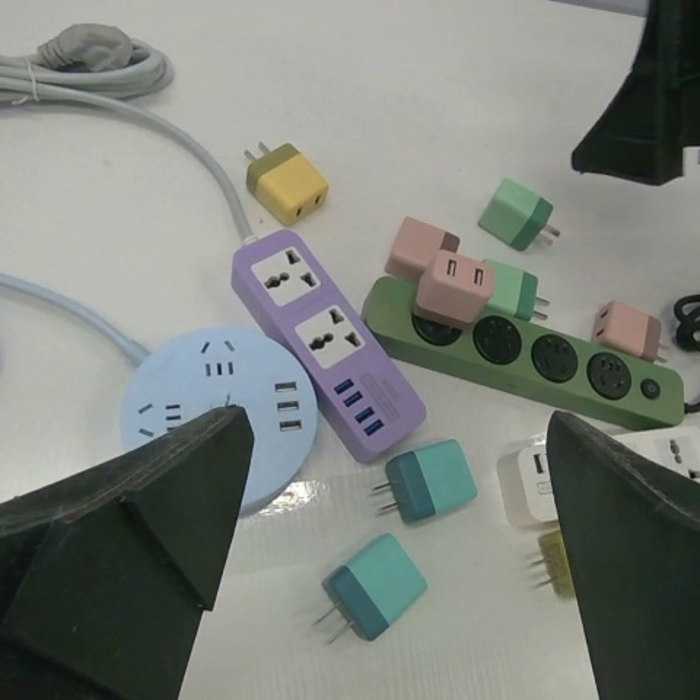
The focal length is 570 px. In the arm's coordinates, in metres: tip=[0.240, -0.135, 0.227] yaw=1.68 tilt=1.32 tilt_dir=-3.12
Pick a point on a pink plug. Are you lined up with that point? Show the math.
Pink plug: at (455, 285)
Where the gripper would land if lowered straight down: (299, 521)
Gap right in the picture ≈ 0.074 m
Gap up in the picture ≈ 0.134 m
Picture right, in the arm's axes = (cos(yaw), sin(yaw)) = (cos(1.68), sin(1.68)) = (-0.109, 0.994)
Picture up, in the arm's axes = (-sin(yaw), cos(yaw)) = (-0.994, -0.109)
Move = gap right · picture right + gap up · picture up = 0.074 · (-0.109, 0.994) + 0.134 · (-0.994, -0.109) = (-0.141, 0.059) m
Goal = tip + move = (0.240, -0.135) + (-0.141, 0.059) = (0.099, -0.076) m
Distance to move = √((-0.141)² + 0.059²) = 0.153 m
Lined up (within 0.02 m)? 0.153 ≥ 0.02, so no
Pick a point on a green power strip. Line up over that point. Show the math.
Green power strip: at (514, 356)
Where the gripper would land if lowered straight down: (299, 521)
Gap right in the picture ≈ 0.134 m
Gap up in the picture ≈ 0.114 m
Picture right, in the arm's axes = (cos(yaw), sin(yaw)) = (cos(1.68), sin(1.68)) = (-0.109, 0.994)
Picture up, in the arm's axes = (-sin(yaw), cos(yaw)) = (-0.994, -0.109)
Move = gap right · picture right + gap up · picture up = 0.134 · (-0.109, 0.994) + 0.114 · (-0.994, -0.109) = (-0.128, 0.121) m
Goal = tip + move = (0.240, -0.135) + (-0.128, 0.121) = (0.112, -0.014) m
Distance to move = √((-0.128)² + 0.121²) = 0.176 m
Lined up before the move (within 0.02 m)? 0.176 ≥ 0.02, so no
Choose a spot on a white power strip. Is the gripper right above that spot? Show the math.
White power strip: at (675, 448)
Where the gripper would land if lowered straight down: (299, 521)
Gap right in the picture ≈ 0.259 m
Gap up in the picture ≈ 0.059 m
Picture right, in the arm's axes = (cos(yaw), sin(yaw)) = (cos(1.68), sin(1.68)) = (-0.109, 0.994)
Picture up, in the arm's axes = (-sin(yaw), cos(yaw)) = (-0.994, -0.109)
Move = gap right · picture right + gap up · picture up = 0.259 · (-0.109, 0.994) + 0.059 · (-0.994, -0.109) = (-0.087, 0.251) m
Goal = tip + move = (0.240, -0.135) + (-0.087, 0.251) = (0.153, 0.116) m
Distance to move = √((-0.087)² + 0.251²) = 0.266 m
Lined up (within 0.02 m)? 0.266 ≥ 0.02, so no
